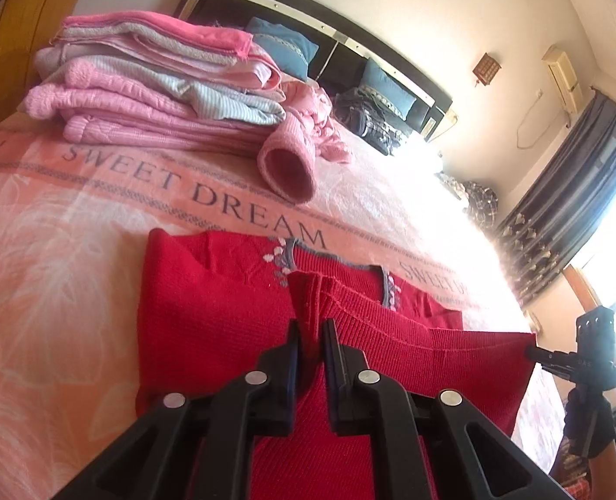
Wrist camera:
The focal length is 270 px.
1. What's the camera depth reading for the red knitted sweater near (206, 309)?
20.7 centimetres
2. In this picture, how far from the camera is the loose pink jacket near (293, 161)?
40.1 centimetres
3. Which one is closer to the lens, the point at (520, 250) or the point at (193, 276), in this image?
The point at (193, 276)
4. Please tell me the depth of the point at (261, 78) as seen from the camera.
34.1 centimetres
5. Does the camera see the point at (272, 127) at a greater distance than the point at (460, 307)?
Nope
6. I want to know how far the point at (353, 78) is from the camera.
140.0 centimetres
7. Where along the depth axis is the point at (195, 301), counting from the camera?
20.8 centimetres
